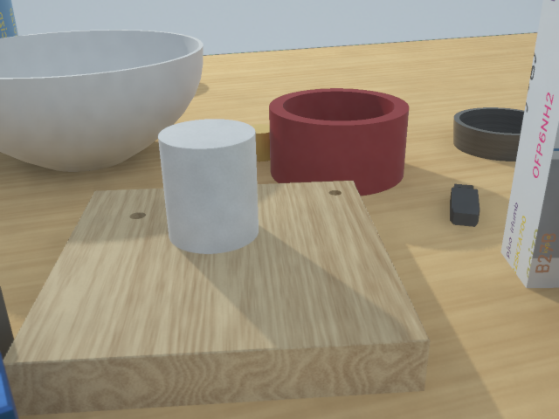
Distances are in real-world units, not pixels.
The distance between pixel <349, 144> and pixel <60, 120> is 0.176 m.
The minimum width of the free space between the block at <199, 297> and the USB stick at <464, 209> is 0.055 m.
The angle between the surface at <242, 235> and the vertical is 0°.
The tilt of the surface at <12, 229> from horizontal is 0°.
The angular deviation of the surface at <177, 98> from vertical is 23°.
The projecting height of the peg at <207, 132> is 0.050 m.
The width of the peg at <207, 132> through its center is 0.043 m.
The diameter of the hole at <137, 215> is 0.008 m.
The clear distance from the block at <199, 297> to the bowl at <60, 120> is 0.050 m.
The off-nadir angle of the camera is 65°.
